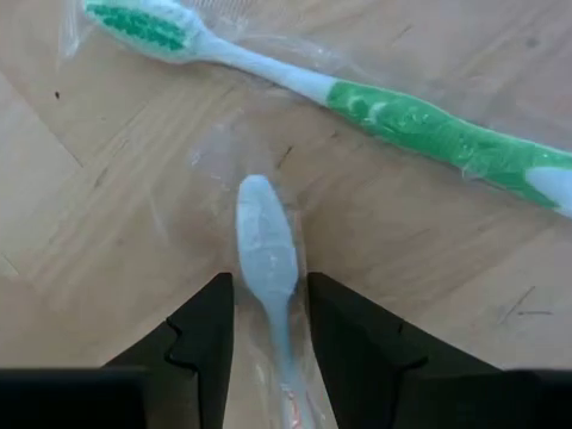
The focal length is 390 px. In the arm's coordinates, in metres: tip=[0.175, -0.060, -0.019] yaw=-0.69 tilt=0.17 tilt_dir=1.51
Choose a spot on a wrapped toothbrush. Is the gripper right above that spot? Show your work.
Wrapped toothbrush: pixel (265, 257)
Where the gripper would land: (268, 285)
Gap right in the picture ~ 0.000 m
Gap up in the picture ~ 0.011 m
Picture right, in the arm's axes = (cos(yaw), sin(yaw)) = (cos(-0.69), sin(-0.69)) = (0.771, -0.637)
Picture up, in the arm's axes = (-sin(yaw), cos(yaw)) = (0.637, 0.771)
Move = gap right * picture right + gap up * picture up = 0.000 * (0.771, -0.637) + 0.011 * (0.637, 0.771) = (0.007, 0.008) m
New position = tip + move = (0.175, -0.060) + (0.007, 0.008) = (0.182, -0.052) m
Length of the move = sqrt(0.007**2 + 0.008**2) = 0.011 m
Lined up (within 0.02 m)? 0.011 < 0.02, so yes
